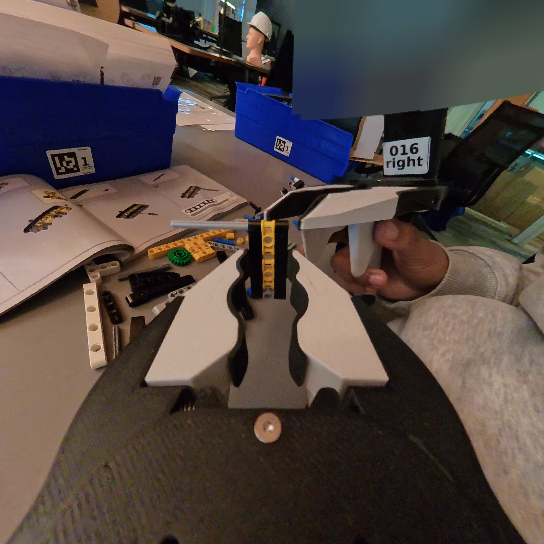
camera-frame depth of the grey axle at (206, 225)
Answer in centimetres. 13.0
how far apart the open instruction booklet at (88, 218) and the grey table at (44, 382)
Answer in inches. 5.4
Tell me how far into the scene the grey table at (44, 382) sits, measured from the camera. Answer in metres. 0.134
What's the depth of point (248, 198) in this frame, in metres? 0.361
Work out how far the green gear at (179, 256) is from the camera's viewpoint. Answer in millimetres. 225
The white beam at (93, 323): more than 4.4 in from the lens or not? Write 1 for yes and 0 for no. 1
